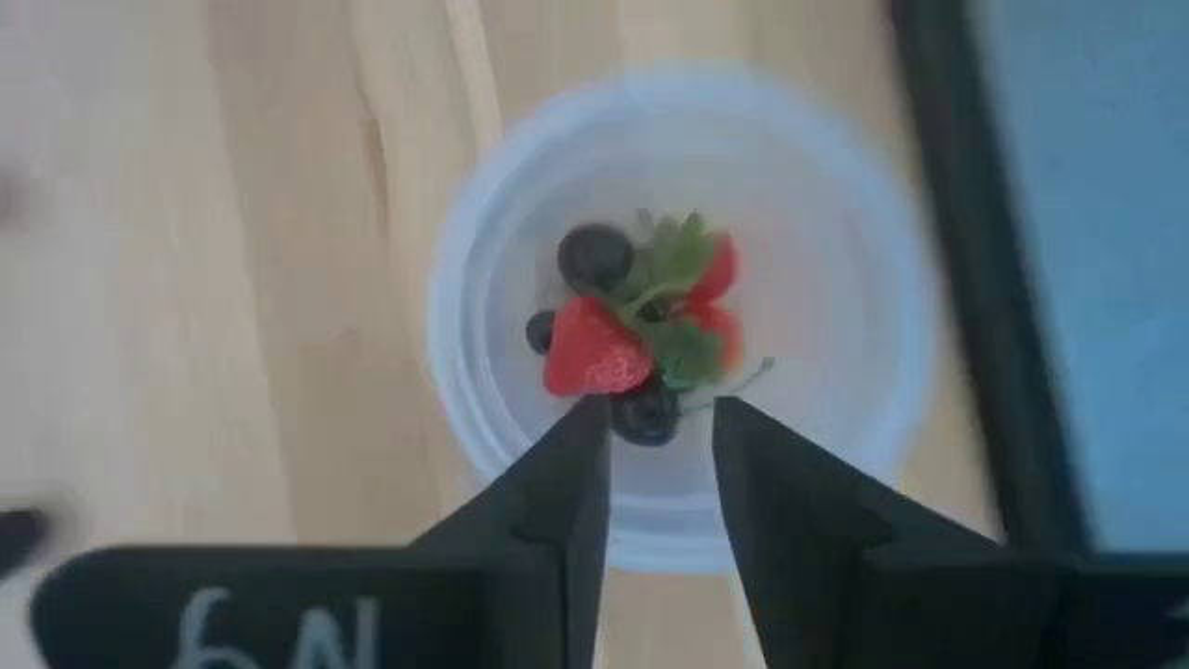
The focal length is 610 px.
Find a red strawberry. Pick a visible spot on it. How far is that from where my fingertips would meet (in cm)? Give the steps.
Where the fingertips would meet: pixel (649, 433), depth ≈ 10.9 cm
Red strawberry: pixel (601, 361), depth ≈ 16.4 cm
Forward = object depth - fingertip depth = 16.4 - 10.9 = 5.5 cm
Right of the fingertips ≈ -0.8 cm
Down from the fingertips ≈ -1.0 cm
Total distance = sqrt(forward^2 + right^2 + down^2) = sqrt(5.5^2 + (-0.8)^2 + (-1.0)^2) = 5.6 cm
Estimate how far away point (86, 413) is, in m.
0.20
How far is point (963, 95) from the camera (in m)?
0.21
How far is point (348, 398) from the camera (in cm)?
20.1
